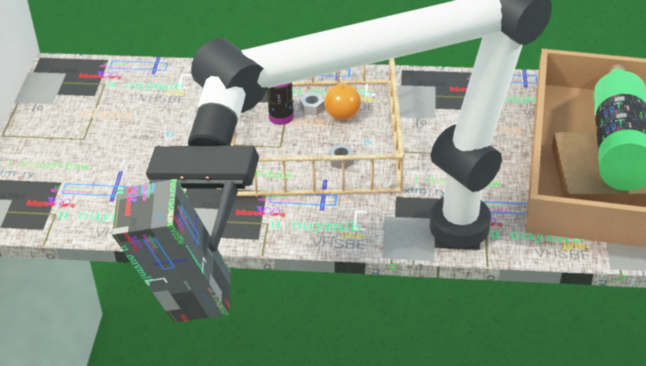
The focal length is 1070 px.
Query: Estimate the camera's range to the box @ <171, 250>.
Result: 1.22 m
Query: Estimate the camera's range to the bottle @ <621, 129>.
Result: 1.68 m
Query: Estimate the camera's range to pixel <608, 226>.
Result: 1.66 m
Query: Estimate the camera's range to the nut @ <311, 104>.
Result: 1.92 m
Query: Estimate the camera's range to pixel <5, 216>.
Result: 1.75 m
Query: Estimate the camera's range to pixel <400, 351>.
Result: 2.53 m
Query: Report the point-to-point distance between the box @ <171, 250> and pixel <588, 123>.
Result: 0.95 m
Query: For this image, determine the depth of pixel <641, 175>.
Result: 1.67 m
